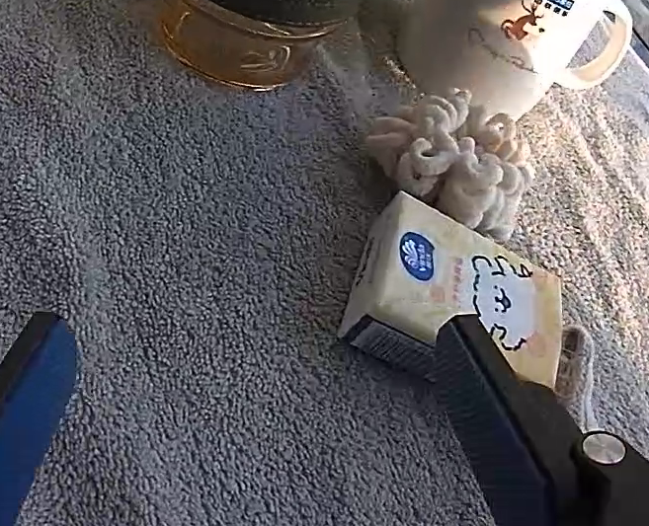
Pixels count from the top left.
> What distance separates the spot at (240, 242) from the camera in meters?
Approx. 0.207 m.
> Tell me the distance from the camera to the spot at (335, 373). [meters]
Approx. 0.194 m.
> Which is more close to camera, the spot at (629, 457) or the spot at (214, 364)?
The spot at (629, 457).
